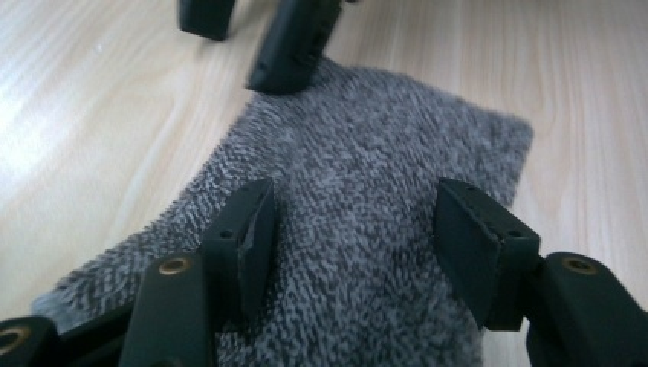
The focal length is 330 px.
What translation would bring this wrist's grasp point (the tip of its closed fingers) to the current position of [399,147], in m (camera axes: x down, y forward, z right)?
(-0.020, 0.002, 0.017)

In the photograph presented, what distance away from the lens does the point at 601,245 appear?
0.417 feet

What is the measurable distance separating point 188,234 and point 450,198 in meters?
0.074

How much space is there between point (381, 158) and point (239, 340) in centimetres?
6.9

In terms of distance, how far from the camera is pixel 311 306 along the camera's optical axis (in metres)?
0.085

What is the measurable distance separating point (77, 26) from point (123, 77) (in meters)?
0.044

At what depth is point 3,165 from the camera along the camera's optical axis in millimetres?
129

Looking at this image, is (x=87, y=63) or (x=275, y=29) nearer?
(x=275, y=29)

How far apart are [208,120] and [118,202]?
0.049 meters

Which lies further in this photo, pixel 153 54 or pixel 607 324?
pixel 153 54

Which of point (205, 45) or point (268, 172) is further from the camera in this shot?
point (205, 45)

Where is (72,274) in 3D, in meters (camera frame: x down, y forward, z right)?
(0.024, 0.088, -0.067)

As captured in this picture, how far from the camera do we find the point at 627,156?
0.483ft

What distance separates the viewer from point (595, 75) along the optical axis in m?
0.170

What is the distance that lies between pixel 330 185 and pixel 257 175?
0.079 ft

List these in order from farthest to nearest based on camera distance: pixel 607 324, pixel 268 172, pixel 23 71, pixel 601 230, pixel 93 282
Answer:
pixel 23 71 → pixel 601 230 → pixel 268 172 → pixel 93 282 → pixel 607 324

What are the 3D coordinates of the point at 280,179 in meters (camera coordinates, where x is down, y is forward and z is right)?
(-0.001, 0.107, -0.014)

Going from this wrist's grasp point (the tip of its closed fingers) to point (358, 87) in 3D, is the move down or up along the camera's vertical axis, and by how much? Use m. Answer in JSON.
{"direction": "up", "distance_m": 0.047}

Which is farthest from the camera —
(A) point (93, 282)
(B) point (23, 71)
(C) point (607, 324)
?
(B) point (23, 71)

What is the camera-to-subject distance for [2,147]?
0.132 m

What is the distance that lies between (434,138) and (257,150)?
6.4 centimetres

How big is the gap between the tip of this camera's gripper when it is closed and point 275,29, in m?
0.066

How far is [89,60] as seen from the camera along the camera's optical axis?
15.6cm

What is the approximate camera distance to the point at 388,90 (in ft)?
0.452

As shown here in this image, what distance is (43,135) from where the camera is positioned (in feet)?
0.447

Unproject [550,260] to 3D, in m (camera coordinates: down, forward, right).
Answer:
(0.015, 0.064, 0.044)

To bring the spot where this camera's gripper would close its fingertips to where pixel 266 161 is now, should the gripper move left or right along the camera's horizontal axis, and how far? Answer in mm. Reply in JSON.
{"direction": "left", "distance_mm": 29}
